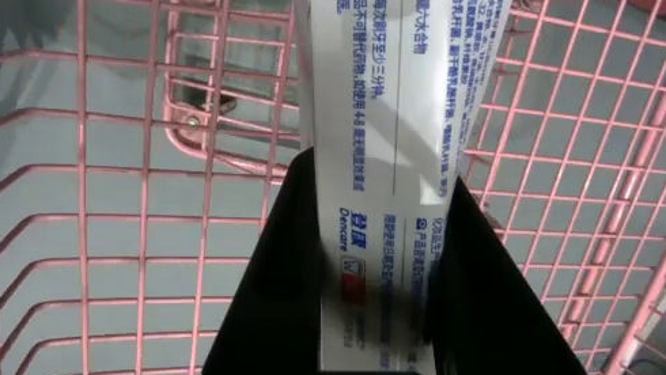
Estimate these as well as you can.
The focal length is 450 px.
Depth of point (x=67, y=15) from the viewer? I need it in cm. Its depth is about 65.4 centimetres.
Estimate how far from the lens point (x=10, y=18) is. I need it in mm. I'd say 655 millimetres.
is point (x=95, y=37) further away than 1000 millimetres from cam No.
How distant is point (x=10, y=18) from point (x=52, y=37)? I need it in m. 0.060 metres
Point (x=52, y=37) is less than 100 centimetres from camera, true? Yes.
